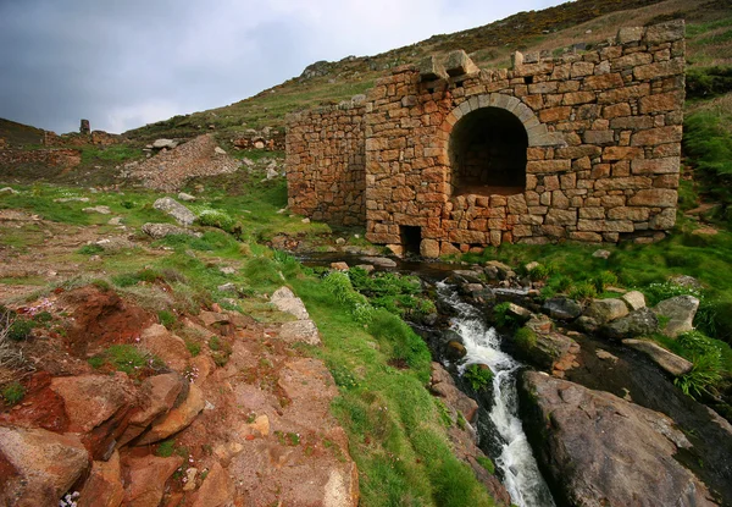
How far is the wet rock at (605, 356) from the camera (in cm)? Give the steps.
Edges: (595, 351), (616, 361)
Actual size ≈ 37.0 cm
Size in pixels = √((616 − 595)² + (361 − 351)²) = 23 px
Focal length ≈ 390 px
Depth = focal length × actual size / size in pixels = 390 × 37.0 / 23 = 627.4 cm
